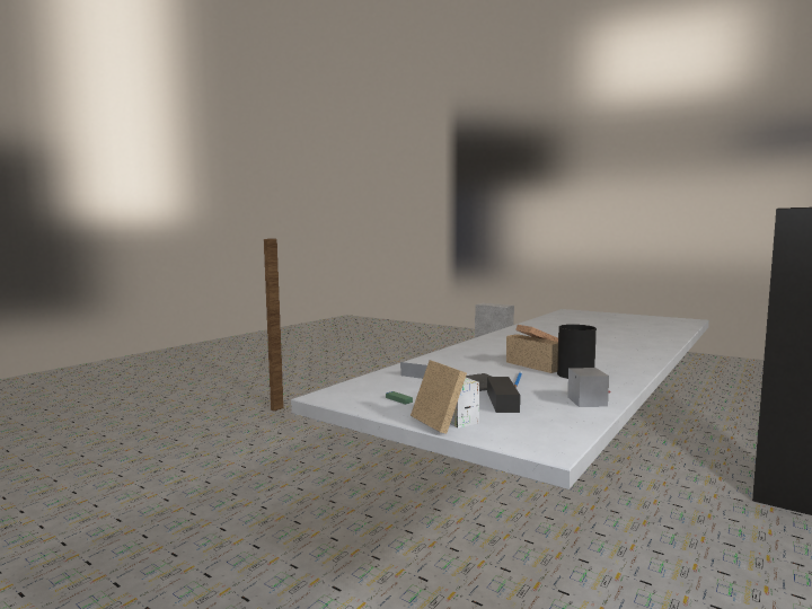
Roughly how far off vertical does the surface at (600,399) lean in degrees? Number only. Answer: 0
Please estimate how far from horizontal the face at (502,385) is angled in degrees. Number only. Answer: 0
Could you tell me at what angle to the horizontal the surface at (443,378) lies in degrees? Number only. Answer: 67
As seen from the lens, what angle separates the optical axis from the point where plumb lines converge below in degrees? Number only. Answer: 83
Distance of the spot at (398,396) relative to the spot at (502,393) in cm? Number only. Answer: 19.8
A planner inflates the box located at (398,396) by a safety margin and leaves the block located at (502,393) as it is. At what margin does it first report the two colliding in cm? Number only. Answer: 15.0
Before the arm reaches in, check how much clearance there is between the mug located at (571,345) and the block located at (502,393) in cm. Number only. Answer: 17.9
